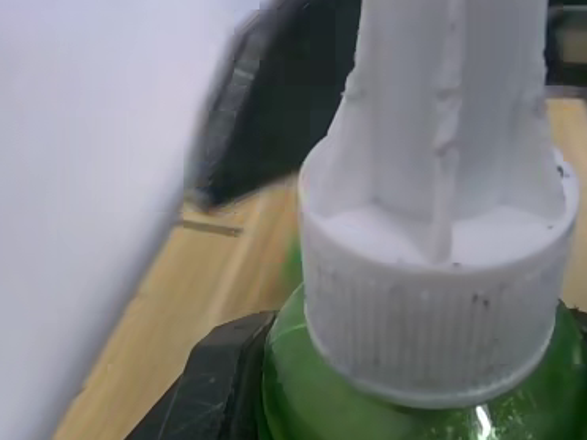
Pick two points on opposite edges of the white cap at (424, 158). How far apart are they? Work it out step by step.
Physical size ≈ 2.4 cm
Edges: (307, 158), (559, 158)
Size in the image = 559 - 307 = 252 px
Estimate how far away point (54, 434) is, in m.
0.29
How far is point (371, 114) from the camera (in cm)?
5.5
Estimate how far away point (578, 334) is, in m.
0.07
